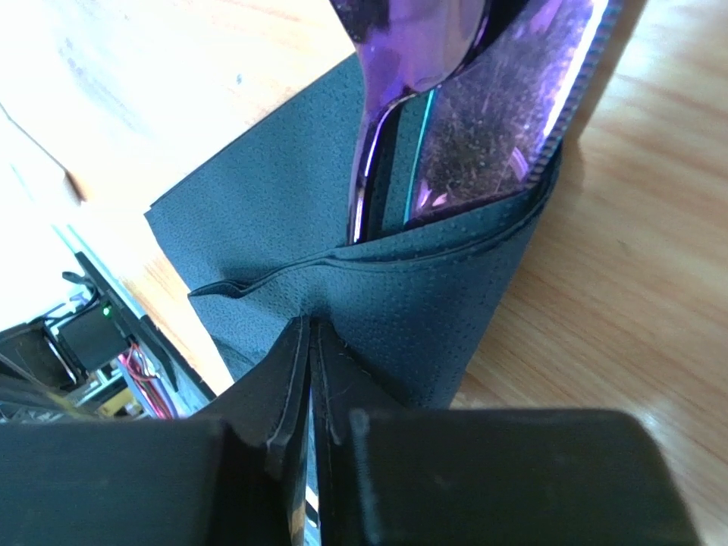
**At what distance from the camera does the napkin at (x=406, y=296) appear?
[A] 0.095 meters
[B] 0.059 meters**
[A] 0.095 meters

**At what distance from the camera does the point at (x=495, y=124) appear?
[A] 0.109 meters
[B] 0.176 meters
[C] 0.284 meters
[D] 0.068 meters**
[D] 0.068 meters

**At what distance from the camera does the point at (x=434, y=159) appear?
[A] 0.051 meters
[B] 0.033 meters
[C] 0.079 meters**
[C] 0.079 meters

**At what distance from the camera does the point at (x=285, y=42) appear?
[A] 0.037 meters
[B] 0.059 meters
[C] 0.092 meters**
[C] 0.092 meters

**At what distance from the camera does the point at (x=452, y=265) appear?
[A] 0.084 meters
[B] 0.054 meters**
[A] 0.084 meters

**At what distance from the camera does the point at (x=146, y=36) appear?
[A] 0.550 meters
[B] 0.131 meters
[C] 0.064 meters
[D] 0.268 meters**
[B] 0.131 meters

